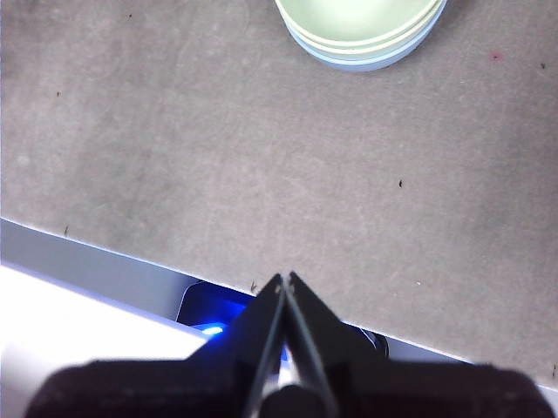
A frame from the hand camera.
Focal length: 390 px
The surface at <58, 193> appears at a camera distance of 431 millimeters.
The camera sees the surface at <294, 237> at a depth of 362 millimeters.
The surface at <220, 61> has a depth from the camera of 402 millimeters.
In the real scene, the surface at <294, 237> and the surface at <220, 61> are separated by 196 millimeters, point to point.
The direct distance between the surface at <539, 70> and the surface at <58, 193> works out to 480 millimeters.
Measured from the camera, the farther of the surface at <539, 70> and the surface at <255, 91> is the surface at <255, 91>.
In camera coordinates, the surface at <175, 52> has a depth of 416 millimeters.
In camera coordinates, the surface at <214, 69> has a depth of 403 millimeters.
